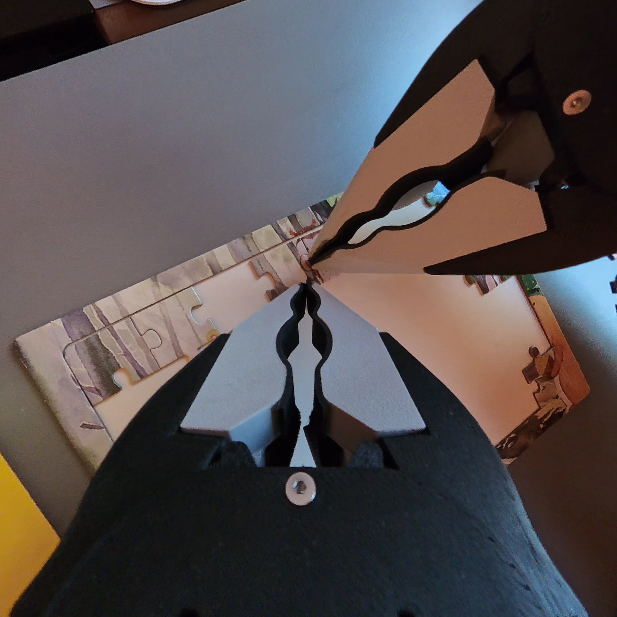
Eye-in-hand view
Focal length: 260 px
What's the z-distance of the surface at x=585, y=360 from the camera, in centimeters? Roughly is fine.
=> 20 cm.
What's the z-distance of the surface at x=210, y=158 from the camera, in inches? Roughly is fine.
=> 6 in.
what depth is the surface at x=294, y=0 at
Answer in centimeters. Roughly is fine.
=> 17 cm.
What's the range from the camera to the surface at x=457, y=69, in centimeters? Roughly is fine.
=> 9 cm.
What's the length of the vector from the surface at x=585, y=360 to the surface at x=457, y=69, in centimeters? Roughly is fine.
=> 23 cm.
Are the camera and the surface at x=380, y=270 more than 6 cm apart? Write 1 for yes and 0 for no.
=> 1
